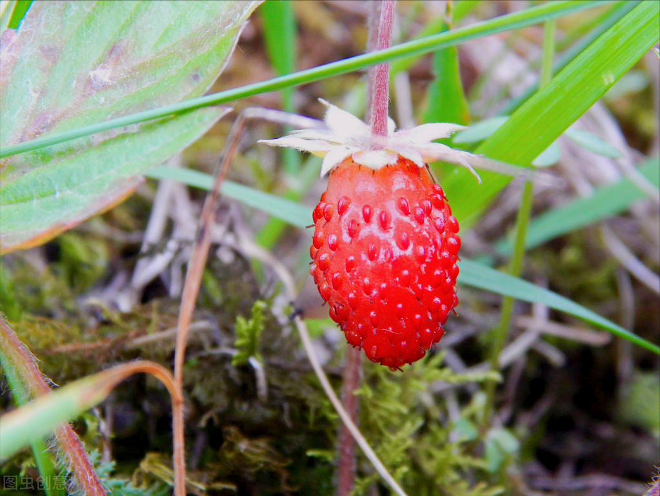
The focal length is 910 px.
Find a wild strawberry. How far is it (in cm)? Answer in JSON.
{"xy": [382, 235], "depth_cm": 6.8}
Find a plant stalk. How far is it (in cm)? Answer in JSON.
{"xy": [521, 235], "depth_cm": 8.8}
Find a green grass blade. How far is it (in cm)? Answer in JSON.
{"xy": [446, 90], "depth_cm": 8.7}
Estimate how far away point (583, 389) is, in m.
0.110
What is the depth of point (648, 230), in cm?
11.4
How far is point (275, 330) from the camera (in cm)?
9.2
